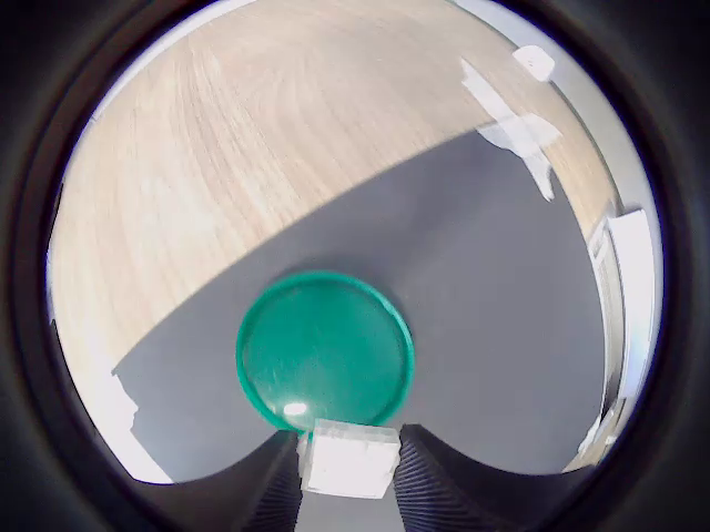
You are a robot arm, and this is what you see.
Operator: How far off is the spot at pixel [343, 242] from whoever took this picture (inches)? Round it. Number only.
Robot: 6
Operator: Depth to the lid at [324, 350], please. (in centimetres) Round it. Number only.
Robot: 15
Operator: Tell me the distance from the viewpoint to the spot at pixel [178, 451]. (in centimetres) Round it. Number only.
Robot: 13
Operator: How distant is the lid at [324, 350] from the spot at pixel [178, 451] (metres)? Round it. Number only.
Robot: 0.14
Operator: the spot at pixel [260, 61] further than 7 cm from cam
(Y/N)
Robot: Y
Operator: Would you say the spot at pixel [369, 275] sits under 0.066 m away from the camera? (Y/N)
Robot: N
